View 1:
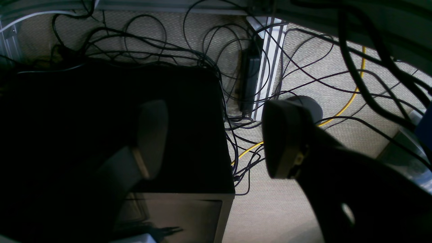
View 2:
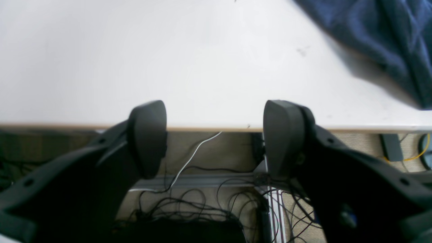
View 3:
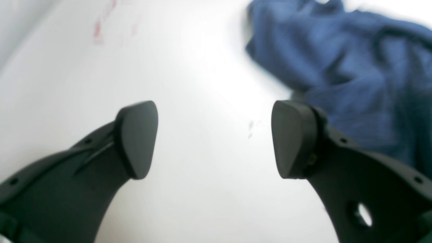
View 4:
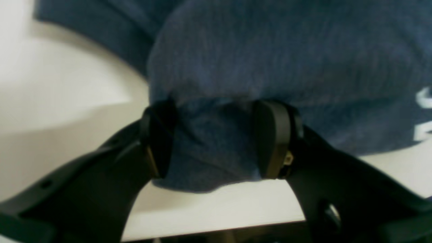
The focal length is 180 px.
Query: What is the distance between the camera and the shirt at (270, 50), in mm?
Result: 93 mm
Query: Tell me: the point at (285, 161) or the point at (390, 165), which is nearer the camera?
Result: the point at (285, 161)
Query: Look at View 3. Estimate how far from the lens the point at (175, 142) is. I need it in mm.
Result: 233 mm
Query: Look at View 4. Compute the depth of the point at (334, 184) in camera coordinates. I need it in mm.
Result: 65 mm
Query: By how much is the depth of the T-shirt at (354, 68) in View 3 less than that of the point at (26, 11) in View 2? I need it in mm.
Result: 41 mm
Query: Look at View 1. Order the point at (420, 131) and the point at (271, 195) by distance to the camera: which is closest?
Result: the point at (420, 131)
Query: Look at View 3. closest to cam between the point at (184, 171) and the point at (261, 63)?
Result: the point at (184, 171)
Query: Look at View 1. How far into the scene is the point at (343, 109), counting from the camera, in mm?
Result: 780 mm
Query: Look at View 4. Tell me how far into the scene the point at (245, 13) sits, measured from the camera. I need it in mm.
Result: 94 mm
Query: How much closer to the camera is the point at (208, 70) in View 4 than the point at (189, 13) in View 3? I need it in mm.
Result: 280 mm
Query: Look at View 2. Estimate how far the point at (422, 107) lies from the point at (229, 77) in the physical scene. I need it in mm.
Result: 223 mm
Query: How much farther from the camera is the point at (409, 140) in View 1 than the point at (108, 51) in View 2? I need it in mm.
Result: 583 mm
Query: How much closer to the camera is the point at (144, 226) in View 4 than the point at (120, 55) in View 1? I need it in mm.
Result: 440 mm
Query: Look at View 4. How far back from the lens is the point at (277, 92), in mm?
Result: 97 mm
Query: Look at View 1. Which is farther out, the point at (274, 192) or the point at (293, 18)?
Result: the point at (274, 192)
